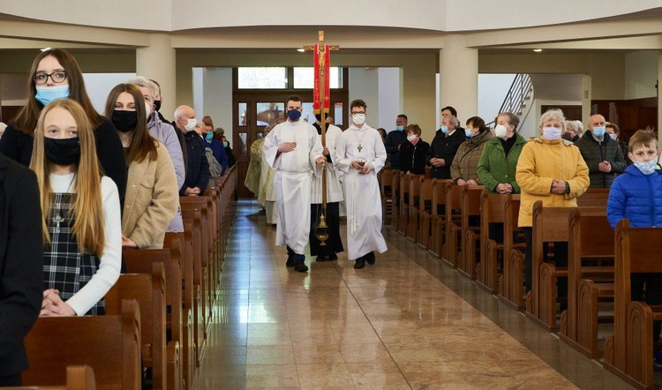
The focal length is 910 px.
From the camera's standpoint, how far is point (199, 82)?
23438 mm

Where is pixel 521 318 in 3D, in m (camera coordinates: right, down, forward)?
(1.54, 1.00, 7.32)

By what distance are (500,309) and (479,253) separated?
89.5 inches

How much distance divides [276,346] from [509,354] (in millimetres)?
1619

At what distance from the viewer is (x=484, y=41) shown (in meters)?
15.9

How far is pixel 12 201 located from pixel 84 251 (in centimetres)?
92

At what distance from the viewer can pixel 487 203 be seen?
27.9 ft

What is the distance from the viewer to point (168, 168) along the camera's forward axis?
15.6 ft

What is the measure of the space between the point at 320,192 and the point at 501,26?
6.17 m

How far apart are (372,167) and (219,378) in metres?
5.05

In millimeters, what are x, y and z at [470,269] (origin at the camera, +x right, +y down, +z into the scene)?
(1437, 766, 9297)

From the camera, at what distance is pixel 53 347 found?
280 cm

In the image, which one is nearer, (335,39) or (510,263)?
(510,263)

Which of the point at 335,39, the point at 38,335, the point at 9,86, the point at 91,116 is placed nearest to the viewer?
the point at 38,335

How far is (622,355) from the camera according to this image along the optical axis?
5.40 meters

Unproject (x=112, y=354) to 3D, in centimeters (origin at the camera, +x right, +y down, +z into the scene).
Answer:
(-70, 51, 288)

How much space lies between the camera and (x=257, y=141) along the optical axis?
17594 millimetres

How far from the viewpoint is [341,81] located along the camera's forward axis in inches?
915

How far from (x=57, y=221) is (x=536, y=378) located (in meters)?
3.35

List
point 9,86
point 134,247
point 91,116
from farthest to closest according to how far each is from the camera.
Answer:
point 9,86 → point 134,247 → point 91,116

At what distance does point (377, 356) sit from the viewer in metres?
6.11

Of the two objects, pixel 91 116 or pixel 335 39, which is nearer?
pixel 91 116
